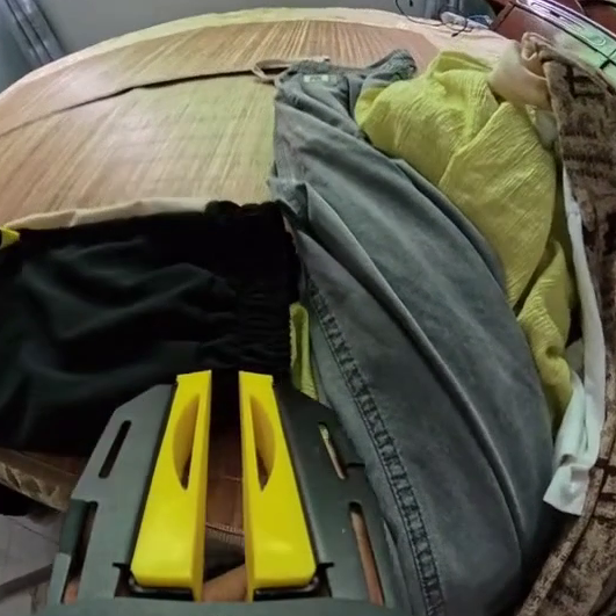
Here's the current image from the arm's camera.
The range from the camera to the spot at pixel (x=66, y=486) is 0.189 m.
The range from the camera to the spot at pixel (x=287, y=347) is 0.227 m.
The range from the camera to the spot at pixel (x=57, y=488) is 0.190 m.
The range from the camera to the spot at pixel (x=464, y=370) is 0.192 m.
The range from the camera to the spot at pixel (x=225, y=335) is 0.229 m.
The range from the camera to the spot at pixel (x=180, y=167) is 0.420 m.
